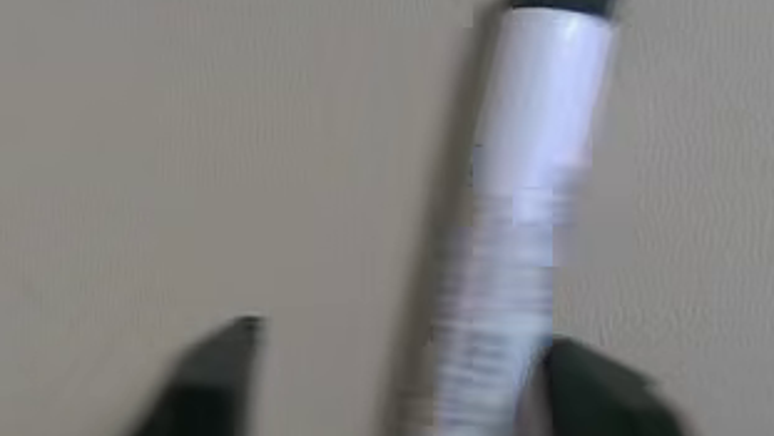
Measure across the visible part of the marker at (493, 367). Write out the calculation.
Real size ≈ 1.2 cm
Edges: (432, 354), (530, 376)
Size in the image = √((530 − 432)² + (376 − 354)²) = 100 px
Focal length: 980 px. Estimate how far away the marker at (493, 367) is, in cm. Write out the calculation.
Depth = focal length × real size ÷ size in the image = 980 × 1.2 ÷ 100 = 11.8 cm
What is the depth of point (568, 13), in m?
0.12
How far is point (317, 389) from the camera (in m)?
0.14
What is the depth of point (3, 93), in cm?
14.5
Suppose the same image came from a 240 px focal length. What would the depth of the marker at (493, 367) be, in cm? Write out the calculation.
Depth = focal length × real size ÷ size in the image = 240 × 1.2 ÷ 100 = 2.9 cm
